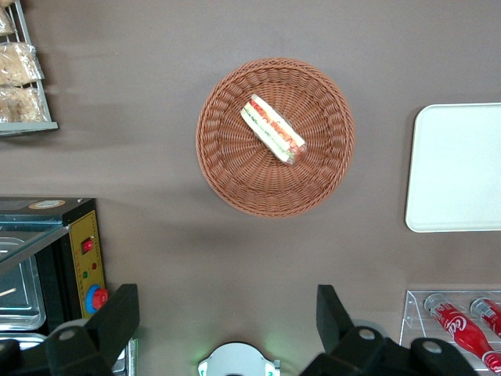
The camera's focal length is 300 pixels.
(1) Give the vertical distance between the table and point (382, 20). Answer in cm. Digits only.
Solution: 0.0
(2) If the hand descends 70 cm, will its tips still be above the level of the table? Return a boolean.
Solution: False.
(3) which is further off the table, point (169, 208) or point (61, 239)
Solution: point (61, 239)
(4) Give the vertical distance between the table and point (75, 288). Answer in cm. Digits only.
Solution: 11.9
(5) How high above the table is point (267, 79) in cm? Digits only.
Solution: 2.1
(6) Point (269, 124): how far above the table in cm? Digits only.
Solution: 8.8
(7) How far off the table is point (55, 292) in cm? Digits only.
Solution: 13.2
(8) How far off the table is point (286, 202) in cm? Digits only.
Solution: 3.1
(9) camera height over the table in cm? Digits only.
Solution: 62.5
